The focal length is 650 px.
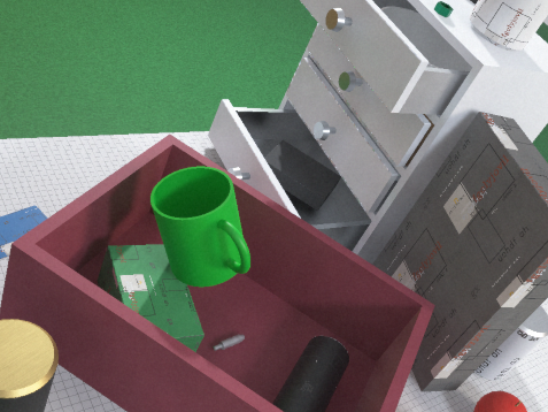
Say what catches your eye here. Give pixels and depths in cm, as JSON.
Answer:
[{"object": "card", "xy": [6, 230], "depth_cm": 75.7}, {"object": "can", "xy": [313, 381], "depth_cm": 68.9}, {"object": "box", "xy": [485, 248], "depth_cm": 73.0}]

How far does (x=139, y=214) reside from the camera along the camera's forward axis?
2.725 ft

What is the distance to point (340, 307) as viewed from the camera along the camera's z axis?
79.8cm

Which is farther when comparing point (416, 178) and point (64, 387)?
point (416, 178)

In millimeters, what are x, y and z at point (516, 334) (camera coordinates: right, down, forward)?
(309, 163, 808)

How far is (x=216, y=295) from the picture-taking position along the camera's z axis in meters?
0.80

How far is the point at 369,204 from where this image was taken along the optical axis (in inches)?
34.27

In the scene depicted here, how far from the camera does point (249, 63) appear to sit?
8.874 feet

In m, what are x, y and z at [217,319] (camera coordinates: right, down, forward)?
(-0.067, 0.134, 0.772)

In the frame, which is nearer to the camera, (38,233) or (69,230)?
(38,233)

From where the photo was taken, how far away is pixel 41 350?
21.41 inches

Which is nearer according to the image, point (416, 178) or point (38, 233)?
point (38, 233)

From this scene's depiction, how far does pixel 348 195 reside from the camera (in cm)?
103.6

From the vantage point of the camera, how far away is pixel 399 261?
0.88 meters

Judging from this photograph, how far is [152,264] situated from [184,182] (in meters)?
0.10

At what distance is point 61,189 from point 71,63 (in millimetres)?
1535

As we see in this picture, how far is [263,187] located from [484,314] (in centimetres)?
33.6

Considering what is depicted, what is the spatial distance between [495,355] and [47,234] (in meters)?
0.57
